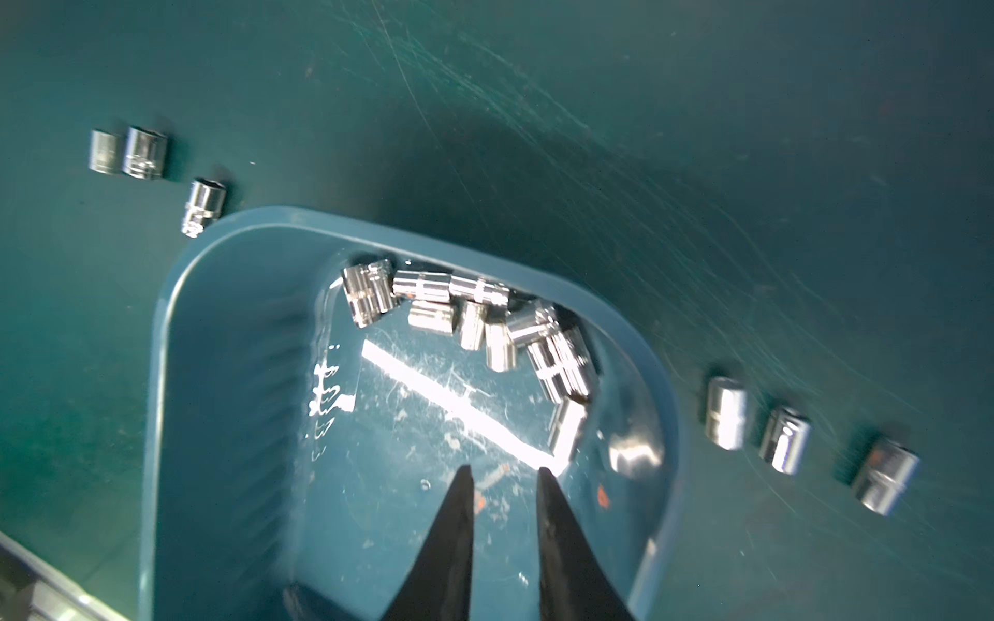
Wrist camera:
With respect to the gripper tips, the lateral displacement of the small shiny chrome cylindrical socket at [888, 467] is 6in to the right.
